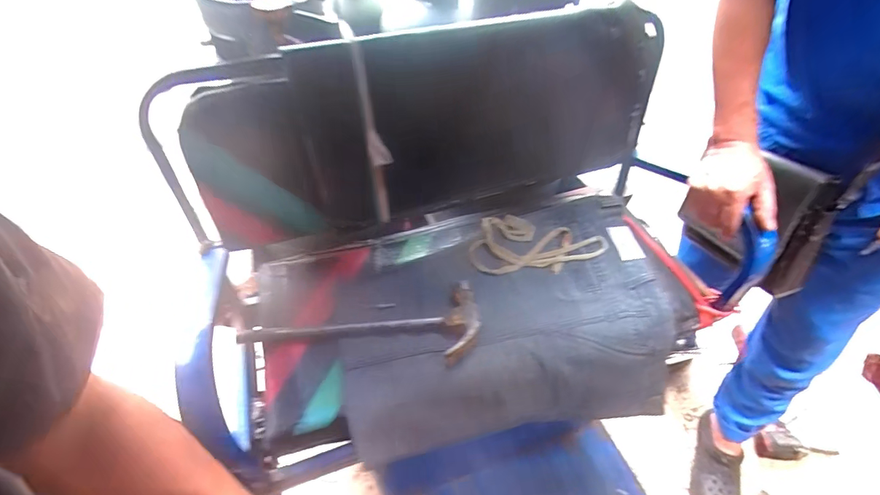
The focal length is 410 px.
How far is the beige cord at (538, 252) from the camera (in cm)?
74.2
